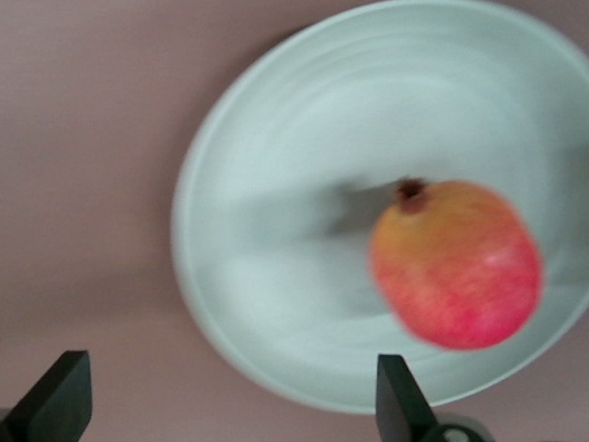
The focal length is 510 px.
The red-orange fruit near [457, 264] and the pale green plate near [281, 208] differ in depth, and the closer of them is the red-orange fruit.
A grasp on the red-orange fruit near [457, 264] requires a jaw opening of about 7.4 cm.
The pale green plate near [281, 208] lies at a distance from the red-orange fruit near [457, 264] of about 9.2 cm.
